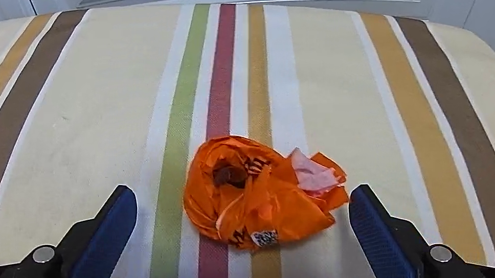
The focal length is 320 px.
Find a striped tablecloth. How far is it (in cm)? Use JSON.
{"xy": [64, 105], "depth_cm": 16.9}
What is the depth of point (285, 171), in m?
0.117
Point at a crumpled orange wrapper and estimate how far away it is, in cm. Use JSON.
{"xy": [257, 196], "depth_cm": 11.2}
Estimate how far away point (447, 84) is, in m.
0.181
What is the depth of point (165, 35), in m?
0.210
